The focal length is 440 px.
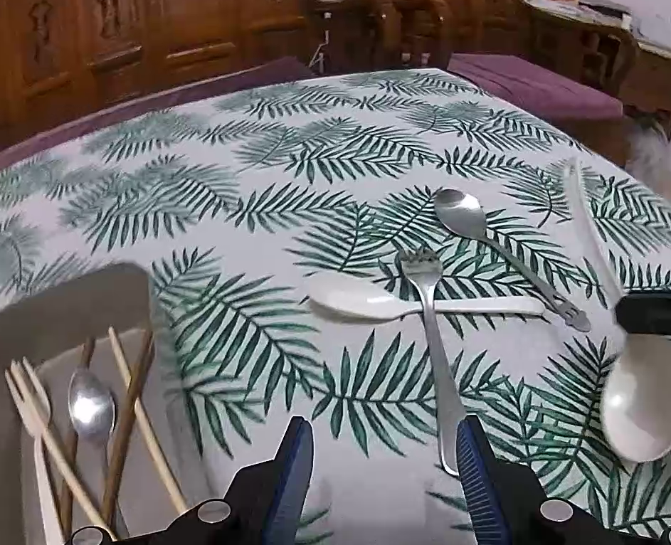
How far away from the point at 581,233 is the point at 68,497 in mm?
425

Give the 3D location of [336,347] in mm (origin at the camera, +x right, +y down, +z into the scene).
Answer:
(0, 44, 256)

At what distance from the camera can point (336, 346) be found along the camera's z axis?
257mm

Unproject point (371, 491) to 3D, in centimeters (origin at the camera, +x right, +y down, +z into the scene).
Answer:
(1.5, 10.3, 18.7)

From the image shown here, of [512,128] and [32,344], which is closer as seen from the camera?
[32,344]

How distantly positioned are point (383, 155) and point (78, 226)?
1.060ft

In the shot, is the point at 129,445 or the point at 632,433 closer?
the point at 632,433

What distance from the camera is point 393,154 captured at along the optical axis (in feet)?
1.485

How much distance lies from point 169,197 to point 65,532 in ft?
1.031

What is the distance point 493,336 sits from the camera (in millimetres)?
257

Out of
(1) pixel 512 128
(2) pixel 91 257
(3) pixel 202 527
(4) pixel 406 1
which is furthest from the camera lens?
(4) pixel 406 1

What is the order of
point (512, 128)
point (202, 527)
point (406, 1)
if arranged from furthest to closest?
1. point (406, 1)
2. point (512, 128)
3. point (202, 527)

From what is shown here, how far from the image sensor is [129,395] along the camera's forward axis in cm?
22.6

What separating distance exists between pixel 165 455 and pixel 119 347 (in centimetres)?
8.6

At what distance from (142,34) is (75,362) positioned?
117.5 cm

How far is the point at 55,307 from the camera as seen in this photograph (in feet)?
0.781

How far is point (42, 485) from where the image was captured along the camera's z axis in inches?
7.02

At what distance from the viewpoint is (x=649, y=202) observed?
39.1 centimetres

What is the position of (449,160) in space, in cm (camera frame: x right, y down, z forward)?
(11.7, -12.0, 44.2)

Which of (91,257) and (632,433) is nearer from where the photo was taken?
(632,433)

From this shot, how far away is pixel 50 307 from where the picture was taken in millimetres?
236

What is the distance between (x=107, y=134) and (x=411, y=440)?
62.1 cm

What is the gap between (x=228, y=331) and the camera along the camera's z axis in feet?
0.890
